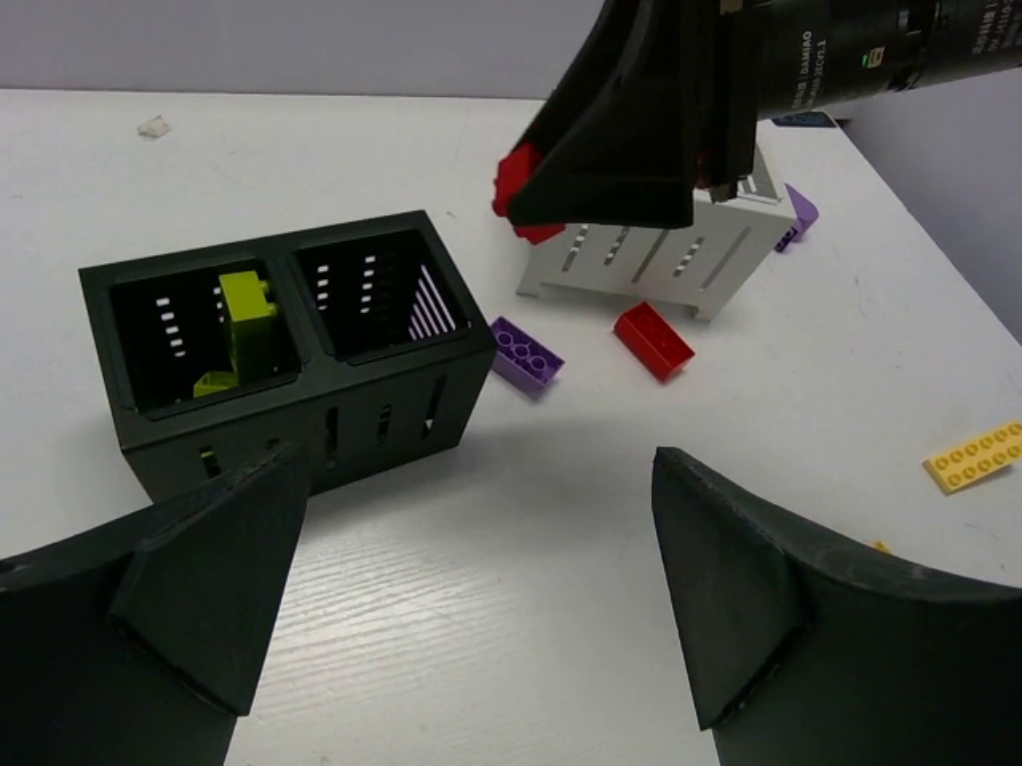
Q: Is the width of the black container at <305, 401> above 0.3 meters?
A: no
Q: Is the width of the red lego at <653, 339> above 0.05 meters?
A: no
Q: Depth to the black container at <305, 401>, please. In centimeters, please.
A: 30.3 centimeters
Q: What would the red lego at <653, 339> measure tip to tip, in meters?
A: 0.068 meters
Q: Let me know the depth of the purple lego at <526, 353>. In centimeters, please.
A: 48.7 centimeters
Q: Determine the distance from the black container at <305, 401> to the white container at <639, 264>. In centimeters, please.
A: 31.7 centimeters
